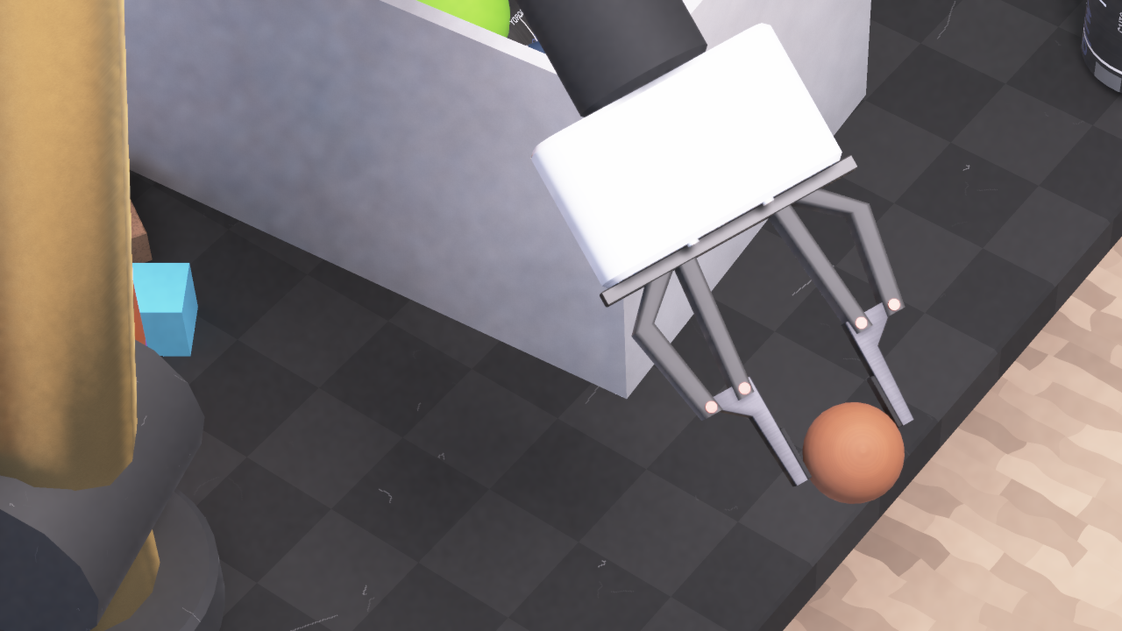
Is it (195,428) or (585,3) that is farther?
(195,428)

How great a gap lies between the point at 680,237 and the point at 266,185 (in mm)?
506

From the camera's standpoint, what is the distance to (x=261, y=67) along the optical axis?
1557 millimetres

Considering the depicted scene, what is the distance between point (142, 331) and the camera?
1.532 metres

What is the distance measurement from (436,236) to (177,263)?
142 mm

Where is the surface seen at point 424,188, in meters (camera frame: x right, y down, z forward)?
(-0.070, -0.065, 1.549)

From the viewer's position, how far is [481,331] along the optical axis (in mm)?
1610

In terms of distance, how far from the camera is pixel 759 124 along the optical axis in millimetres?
1176

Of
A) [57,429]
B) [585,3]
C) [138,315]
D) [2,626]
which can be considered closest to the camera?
[585,3]

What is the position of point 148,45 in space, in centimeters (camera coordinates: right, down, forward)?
(-21.9, -14.3, 160.2)

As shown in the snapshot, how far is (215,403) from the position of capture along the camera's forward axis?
1585 mm

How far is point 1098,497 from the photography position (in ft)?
8.488

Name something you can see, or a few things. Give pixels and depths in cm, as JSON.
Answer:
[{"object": "ball", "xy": [853, 452], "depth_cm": 116.5}]

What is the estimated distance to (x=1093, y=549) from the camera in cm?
255.1

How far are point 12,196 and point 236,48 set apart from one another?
1.234 ft

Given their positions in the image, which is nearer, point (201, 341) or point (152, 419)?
point (152, 419)

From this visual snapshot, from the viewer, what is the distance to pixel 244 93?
1.582 meters

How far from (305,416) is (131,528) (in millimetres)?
204
